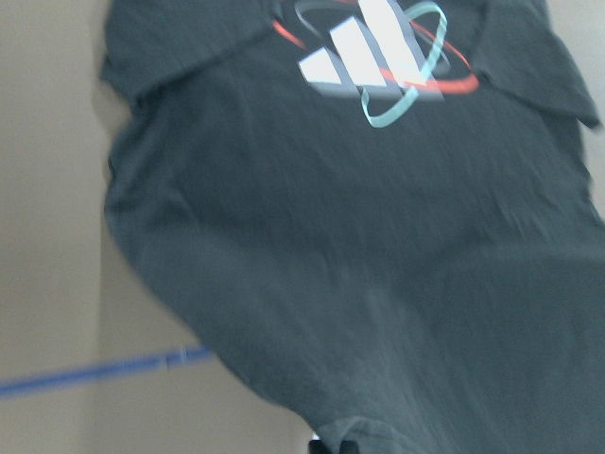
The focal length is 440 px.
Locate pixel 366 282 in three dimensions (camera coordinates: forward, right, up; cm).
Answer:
(40.0, 5.8, -4.8)

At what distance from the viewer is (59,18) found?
36.4 cm

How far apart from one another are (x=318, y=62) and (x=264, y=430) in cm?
33.5

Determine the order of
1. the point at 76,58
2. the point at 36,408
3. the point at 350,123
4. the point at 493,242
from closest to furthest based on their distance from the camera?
the point at 36,408, the point at 76,58, the point at 350,123, the point at 493,242

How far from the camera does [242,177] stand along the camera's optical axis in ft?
1.261

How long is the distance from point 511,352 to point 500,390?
1.50 inches

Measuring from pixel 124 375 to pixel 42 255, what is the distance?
0.371 feet

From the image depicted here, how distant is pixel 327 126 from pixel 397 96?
0.085 m

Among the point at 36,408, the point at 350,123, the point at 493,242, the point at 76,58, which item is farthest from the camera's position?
the point at 493,242

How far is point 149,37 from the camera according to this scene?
0.378 meters

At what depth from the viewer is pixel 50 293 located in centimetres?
34.0

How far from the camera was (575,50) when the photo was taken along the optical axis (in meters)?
0.540

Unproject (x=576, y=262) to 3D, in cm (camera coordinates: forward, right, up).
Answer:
(46.7, 29.1, -3.5)

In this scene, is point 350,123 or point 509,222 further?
point 509,222

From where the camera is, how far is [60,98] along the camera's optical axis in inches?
14.09

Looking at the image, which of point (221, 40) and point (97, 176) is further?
point (221, 40)

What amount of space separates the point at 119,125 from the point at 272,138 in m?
0.129

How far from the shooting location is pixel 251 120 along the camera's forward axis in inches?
15.40

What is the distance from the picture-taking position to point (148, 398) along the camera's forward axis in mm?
351

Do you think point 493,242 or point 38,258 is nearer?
point 38,258

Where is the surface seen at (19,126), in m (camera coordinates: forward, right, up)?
(0.347, -0.225, 0.082)

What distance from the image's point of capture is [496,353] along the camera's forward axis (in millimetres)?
420

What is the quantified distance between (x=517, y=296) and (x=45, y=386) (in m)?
0.427
